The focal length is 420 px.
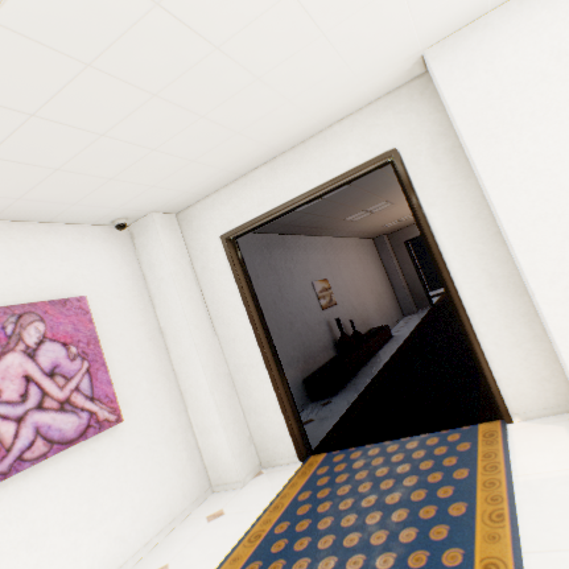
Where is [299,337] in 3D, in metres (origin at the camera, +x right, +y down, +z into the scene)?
(0.24, 0.91, 7.50)

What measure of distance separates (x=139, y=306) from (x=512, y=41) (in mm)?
4011

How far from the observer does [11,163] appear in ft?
8.75

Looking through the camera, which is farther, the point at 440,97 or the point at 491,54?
the point at 440,97

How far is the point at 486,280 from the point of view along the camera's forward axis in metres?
3.61

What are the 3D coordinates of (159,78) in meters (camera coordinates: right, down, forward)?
(-0.74, -1.22, 2.40)

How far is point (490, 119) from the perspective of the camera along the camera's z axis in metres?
3.13

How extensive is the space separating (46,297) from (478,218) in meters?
3.72

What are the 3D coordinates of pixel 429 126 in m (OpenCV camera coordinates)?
(1.25, -1.39, 3.67)

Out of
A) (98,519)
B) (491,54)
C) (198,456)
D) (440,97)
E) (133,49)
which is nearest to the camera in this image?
(133,49)

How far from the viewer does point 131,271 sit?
4.52 meters

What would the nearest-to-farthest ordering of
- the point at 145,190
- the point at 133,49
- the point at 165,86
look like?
1. the point at 133,49
2. the point at 165,86
3. the point at 145,190

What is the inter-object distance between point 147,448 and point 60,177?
2518mm

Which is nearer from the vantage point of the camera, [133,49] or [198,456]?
[133,49]

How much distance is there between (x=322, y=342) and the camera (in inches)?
327

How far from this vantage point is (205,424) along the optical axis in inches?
176

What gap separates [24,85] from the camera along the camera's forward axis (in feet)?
6.73

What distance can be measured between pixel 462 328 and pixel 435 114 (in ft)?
6.14

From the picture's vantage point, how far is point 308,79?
3041 mm

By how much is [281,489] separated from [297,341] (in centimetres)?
361

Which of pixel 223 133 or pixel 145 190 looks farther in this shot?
pixel 145 190

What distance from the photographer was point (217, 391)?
4.46 metres

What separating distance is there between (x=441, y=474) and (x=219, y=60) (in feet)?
10.4
